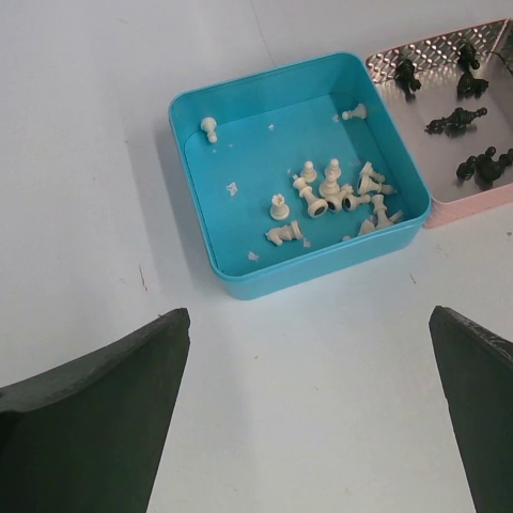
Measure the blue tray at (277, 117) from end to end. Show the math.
Physical span ≈ 19.7 cm
Endpoints: (195, 202), (402, 142)
Span in pixels = √((402 − 195)² + (202 − 142)²) = 216 px
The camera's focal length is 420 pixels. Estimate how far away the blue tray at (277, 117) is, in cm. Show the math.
Depth = focal length × physical span / span in pixels = 420 × 19.7 / 216 = 38.3 cm
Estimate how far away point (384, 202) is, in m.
0.39
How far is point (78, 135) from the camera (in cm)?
41.7
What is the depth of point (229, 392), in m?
0.34
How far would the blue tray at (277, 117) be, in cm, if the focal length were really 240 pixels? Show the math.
Depth = focal length × physical span / span in pixels = 240 × 19.7 / 216 = 21.9 cm
